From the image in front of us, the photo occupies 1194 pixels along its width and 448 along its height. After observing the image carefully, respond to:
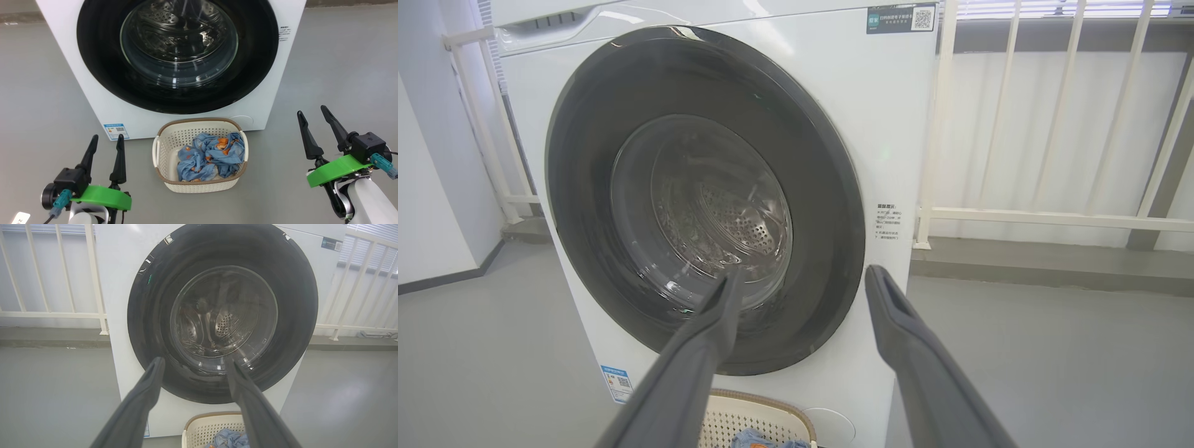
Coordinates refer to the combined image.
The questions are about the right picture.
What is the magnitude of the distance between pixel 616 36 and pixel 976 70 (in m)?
1.171

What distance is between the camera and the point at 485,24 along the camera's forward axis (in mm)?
1329

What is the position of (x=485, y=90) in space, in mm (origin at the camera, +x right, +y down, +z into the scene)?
(-1604, -812, 1521)

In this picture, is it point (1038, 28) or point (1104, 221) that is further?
point (1104, 221)

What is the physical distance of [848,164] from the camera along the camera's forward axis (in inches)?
12.51

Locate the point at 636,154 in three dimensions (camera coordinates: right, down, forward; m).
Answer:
(-0.227, -0.135, 0.441)

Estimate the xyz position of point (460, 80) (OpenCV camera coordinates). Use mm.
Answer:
(-1661, -834, 1444)

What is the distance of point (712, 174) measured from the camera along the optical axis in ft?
1.450

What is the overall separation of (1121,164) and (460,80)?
9.510 feet

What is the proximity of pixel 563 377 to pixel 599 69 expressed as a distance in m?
0.795

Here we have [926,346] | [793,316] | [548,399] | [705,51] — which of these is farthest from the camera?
[548,399]

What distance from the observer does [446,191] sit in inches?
49.01

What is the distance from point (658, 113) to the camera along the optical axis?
0.384 metres

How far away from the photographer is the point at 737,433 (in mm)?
574

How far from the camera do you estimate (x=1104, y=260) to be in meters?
1.098

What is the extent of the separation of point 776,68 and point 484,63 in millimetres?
2045

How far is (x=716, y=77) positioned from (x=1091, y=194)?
1352mm

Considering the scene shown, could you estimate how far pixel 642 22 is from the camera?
0.357 m

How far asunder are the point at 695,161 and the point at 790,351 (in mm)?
302

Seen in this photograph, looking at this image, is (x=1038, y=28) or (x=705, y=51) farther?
(x=1038, y=28)

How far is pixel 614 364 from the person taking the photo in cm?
62.2

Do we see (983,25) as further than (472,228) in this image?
No

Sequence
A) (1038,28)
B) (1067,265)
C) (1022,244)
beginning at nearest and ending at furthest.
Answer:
(1038,28)
(1067,265)
(1022,244)
